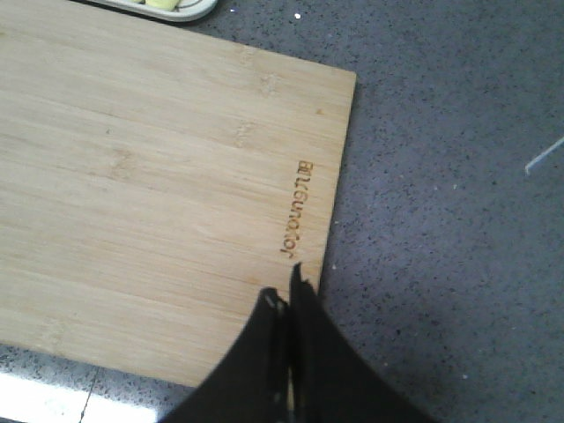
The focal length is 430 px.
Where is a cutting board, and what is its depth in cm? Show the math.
Location: (171, 154)
Edges: (113, 368), (181, 29)
Span in pixels = sqrt((181 - 113)**2 + (368 - 29)**2) = 346 px
Physical span ~ 23.6 cm
Depth = focal length * physical span / span in pixels = 430 * 23.6 / 346 = 29.3 cm
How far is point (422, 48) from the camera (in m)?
0.370
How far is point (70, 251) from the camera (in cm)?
26.1
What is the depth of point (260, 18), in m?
0.359
